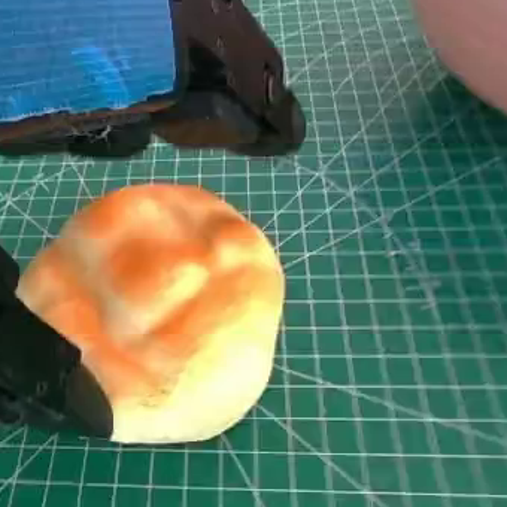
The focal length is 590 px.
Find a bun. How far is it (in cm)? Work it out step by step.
Location: (160, 307)
Opposite edges: (97, 199), (242, 417)
Size in the image = sqrt((242 - 97)^2 + (417 - 199)^2) = 262 px
Physical size ≈ 7.2 cm
Depth = focal length * physical size / size in the image = 590 * 7.2 / 262 = 16.2 cm
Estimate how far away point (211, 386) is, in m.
0.144
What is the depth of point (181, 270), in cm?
15.4
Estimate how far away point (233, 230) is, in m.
0.165
